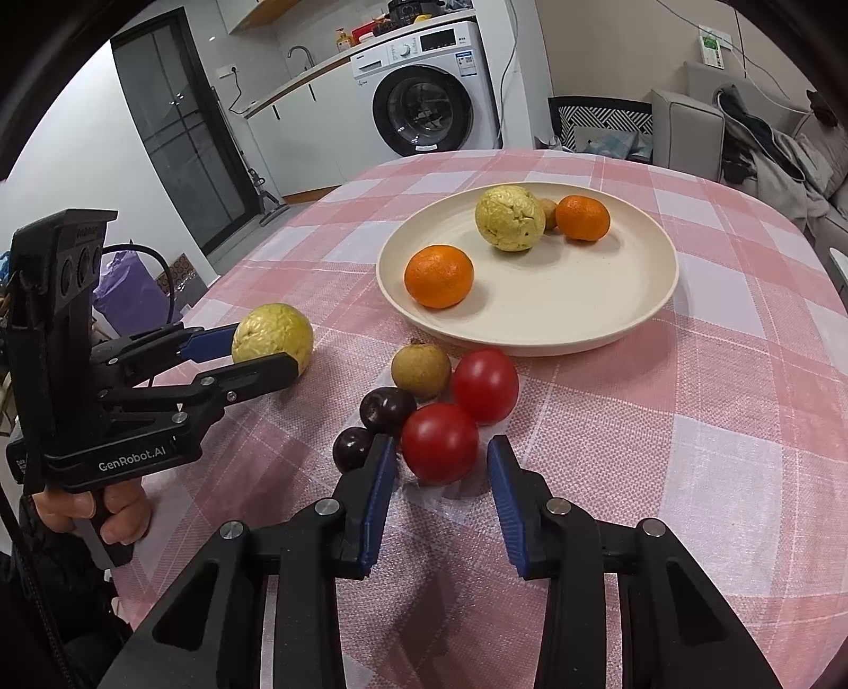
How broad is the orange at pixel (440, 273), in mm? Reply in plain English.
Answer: For the orange at pixel (440, 273), the width is 40 mm.
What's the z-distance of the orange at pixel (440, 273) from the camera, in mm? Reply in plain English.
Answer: Along the camera's viewing axis, the orange at pixel (440, 273) is 174 mm out.
